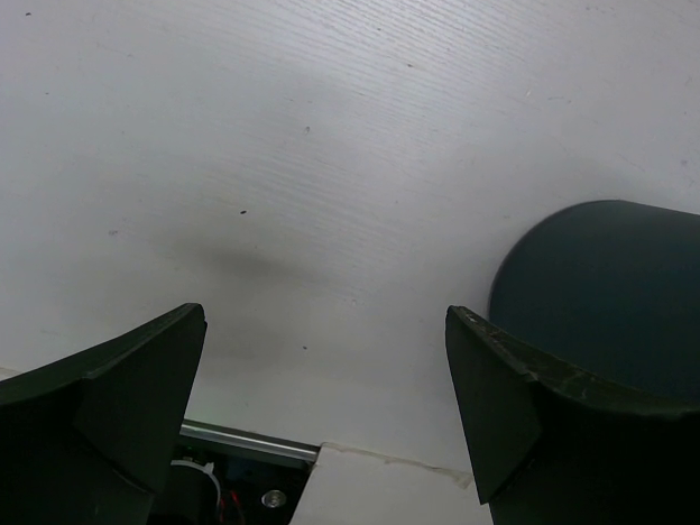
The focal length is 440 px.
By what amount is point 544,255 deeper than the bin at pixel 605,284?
59 millimeters.
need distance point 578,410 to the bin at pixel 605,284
198 millimeters.
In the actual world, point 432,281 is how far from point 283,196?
124 millimeters.
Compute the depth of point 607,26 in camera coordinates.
281 millimeters.
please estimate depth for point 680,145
314 millimeters.
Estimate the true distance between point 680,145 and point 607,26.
102 millimeters.
